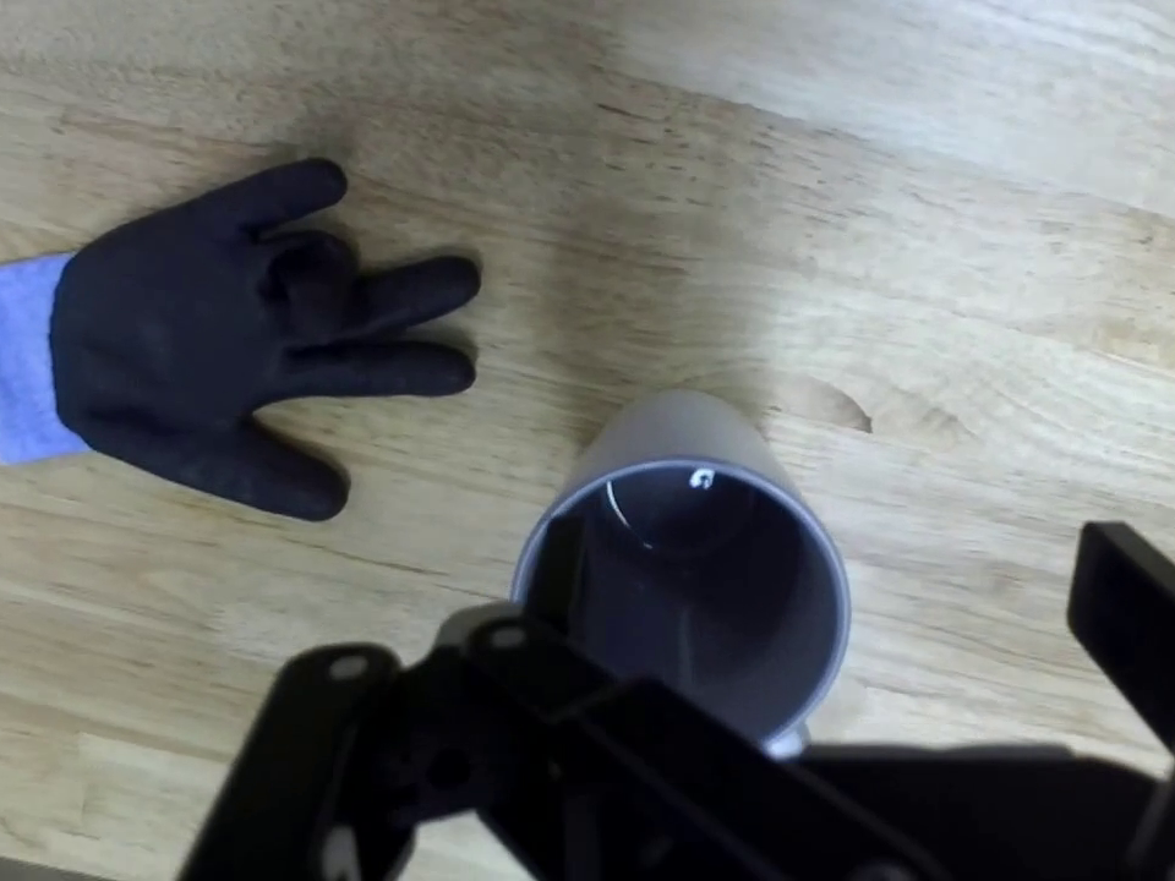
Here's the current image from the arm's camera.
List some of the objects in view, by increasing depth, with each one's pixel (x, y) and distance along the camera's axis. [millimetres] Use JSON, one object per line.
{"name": "black glove", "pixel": [169, 329], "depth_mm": 315}
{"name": "gray mug", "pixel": [710, 576], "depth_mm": 329}

